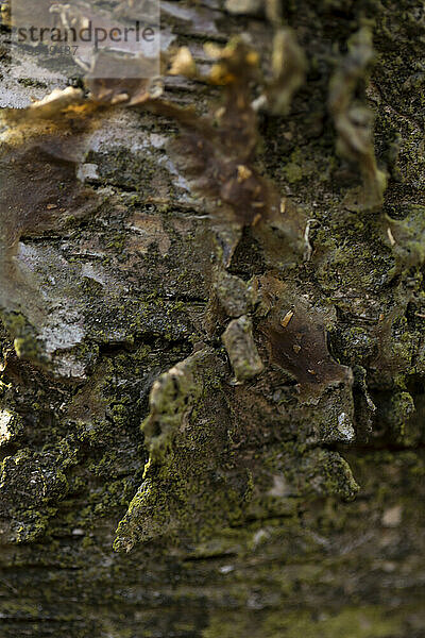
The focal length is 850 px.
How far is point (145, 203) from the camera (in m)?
0.17
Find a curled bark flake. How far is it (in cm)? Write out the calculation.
Position in the image: (356, 118)
Endpoints: (350, 39), (367, 207)
Size in pixels = √((367 - 350)² + (207 - 39)²) = 169 px
Physical size ≈ 3.0 cm
Depth = focal length × physical size / size in pixels = 850 × 3.0 / 169 = 15.1 cm
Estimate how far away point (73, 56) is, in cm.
16.4
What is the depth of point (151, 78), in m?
0.16
